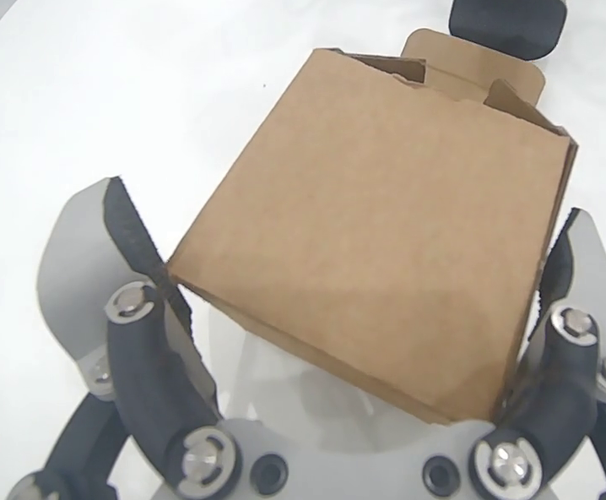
Relative to the camera, is the point at [593, 414] nearer than the point at [422, 283]? Yes.
Estimate how far the point at [62, 78] lies from the point at [329, 129] in the physical scene. Use mm. Tell me briefly. Close to 206 mm.
Is the point at [468, 46] or the point at [62, 78] the nearer one? Tell me briefly. Should be the point at [468, 46].
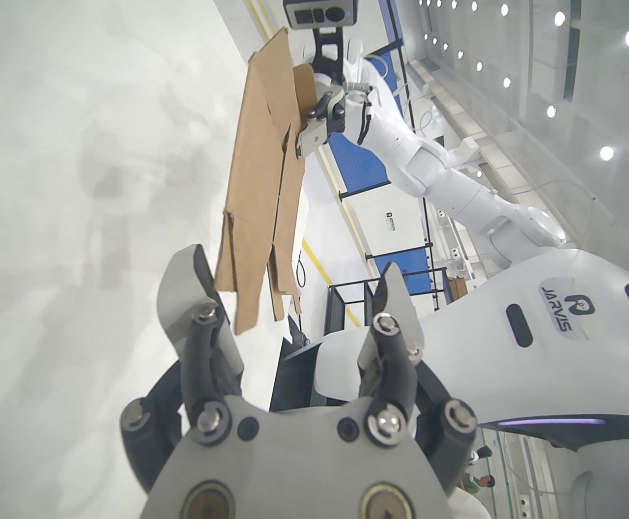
Relative to the camera, is the point at [217, 153] nearer than the point at [517, 159]? Yes.
Estimate how far the point at [119, 192] lies from the point at [428, 33] in the physical scene. Use mm. Tell me briefly. Close to 7439 mm.
Is the point at [78, 400] or the point at [119, 192] the nearer one? Tell me briefly. Should be the point at [78, 400].
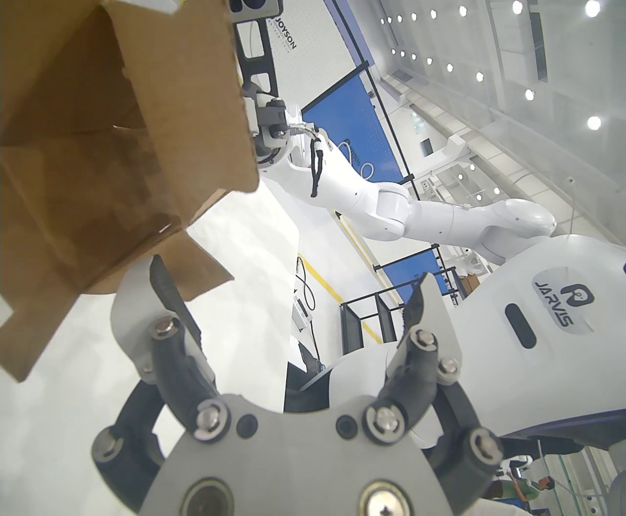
Relative to the camera, is the point at [132, 349] nearer than the point at [416, 95]? Yes.
Estimate how far the point at [432, 99] lies from the point at [295, 75] in the physical scene. Use mm. Tell me briefly. Close to 4711 mm.
Is the point at [99, 448] or the point at [432, 99] the nearer one? Tell me briefly. Should be the point at [99, 448].
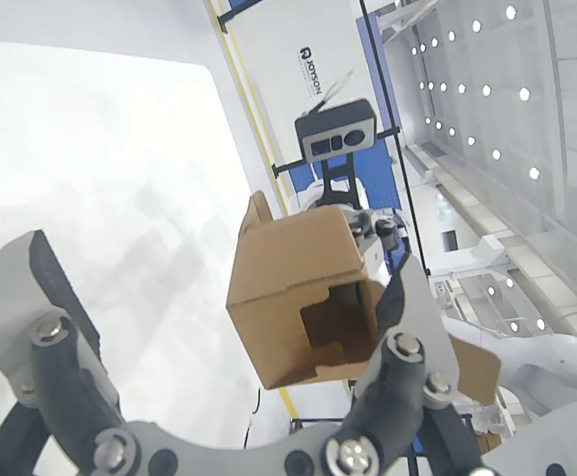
Relative to the camera, is the point at [519, 291] nearer than the point at [301, 281]? No.
Estimate how far the point at [447, 226] lies from the point at [78, 70] in the physical scene. Use mm. Tell me briefly. Close to 6856 mm.
Is the point at [78, 70] or the point at [382, 403] the nearer one? Tell me briefly. Should be the point at [382, 403].
